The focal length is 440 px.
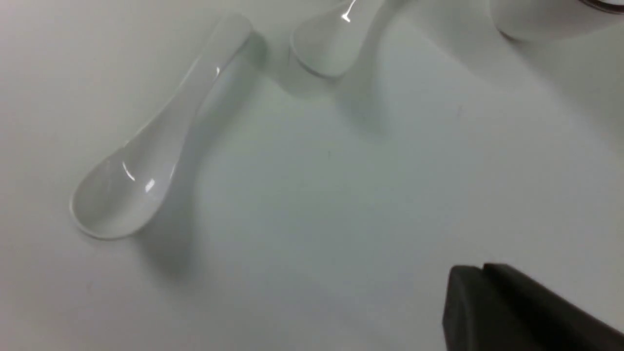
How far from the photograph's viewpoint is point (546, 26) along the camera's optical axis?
0.249m

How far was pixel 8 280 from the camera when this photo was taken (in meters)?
0.239

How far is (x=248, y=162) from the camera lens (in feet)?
0.861

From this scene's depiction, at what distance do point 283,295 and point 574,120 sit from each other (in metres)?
0.222

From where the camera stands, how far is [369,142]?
27.4 centimetres

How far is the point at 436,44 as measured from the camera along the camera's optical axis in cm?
28.7

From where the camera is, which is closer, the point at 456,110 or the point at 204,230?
the point at 204,230

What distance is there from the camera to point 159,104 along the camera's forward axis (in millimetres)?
258

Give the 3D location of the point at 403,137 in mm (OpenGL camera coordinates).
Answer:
(52, 29, -278)

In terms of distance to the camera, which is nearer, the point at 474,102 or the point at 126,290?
the point at 126,290

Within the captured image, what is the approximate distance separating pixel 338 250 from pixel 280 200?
0.151ft

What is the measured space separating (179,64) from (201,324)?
15.2 cm

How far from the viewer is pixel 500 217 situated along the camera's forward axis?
0.282 metres

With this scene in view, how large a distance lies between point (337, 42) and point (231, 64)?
6.6cm

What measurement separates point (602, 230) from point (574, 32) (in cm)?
13.0

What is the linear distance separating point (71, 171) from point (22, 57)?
0.071 metres

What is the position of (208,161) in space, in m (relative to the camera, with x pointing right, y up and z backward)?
(-0.066, 0.013, -0.259)

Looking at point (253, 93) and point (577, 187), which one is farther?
point (577, 187)

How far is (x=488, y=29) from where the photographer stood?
292 mm

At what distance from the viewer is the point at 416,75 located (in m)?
0.283

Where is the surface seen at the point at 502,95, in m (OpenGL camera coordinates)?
(0.118, 0.058, -0.290)
